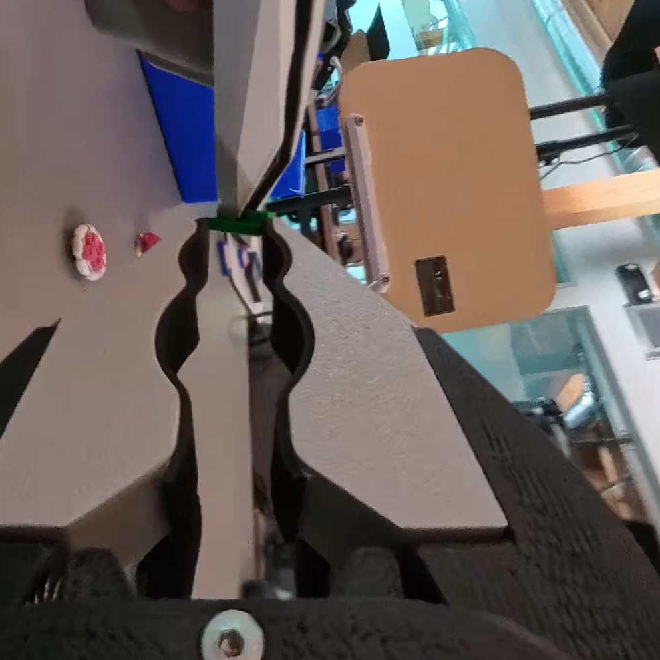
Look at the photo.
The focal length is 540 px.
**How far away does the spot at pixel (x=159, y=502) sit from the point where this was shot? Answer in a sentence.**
Its depth is about 0.071m.

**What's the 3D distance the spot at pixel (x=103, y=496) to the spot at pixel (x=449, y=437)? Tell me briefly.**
Approximately 0.047m.

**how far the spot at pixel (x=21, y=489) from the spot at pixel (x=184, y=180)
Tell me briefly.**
About 0.398m apart.

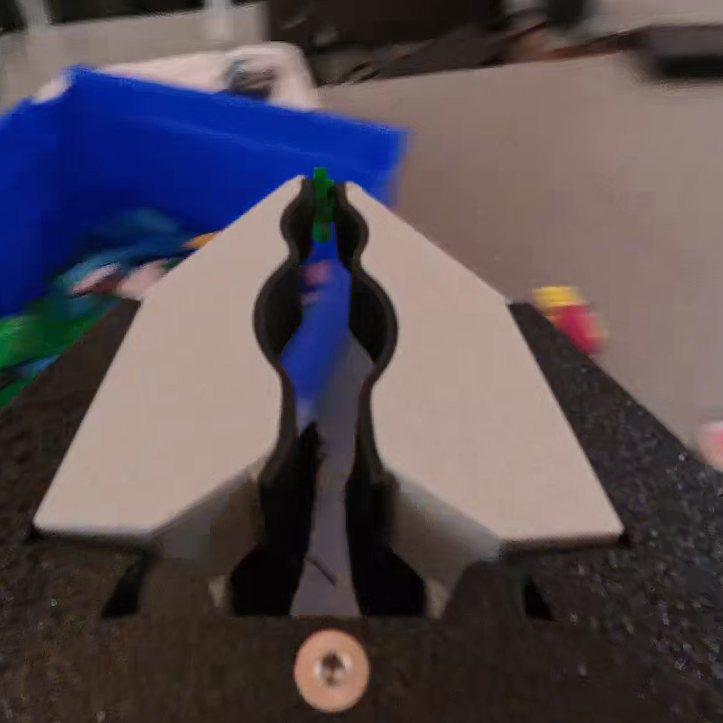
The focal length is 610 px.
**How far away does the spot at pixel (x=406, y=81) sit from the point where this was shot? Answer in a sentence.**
Its depth is about 0.494m.

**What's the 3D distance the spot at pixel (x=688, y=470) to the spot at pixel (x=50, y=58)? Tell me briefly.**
Approximately 0.632m.

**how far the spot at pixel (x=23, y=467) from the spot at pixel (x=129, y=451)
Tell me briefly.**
About 0.012m apart.

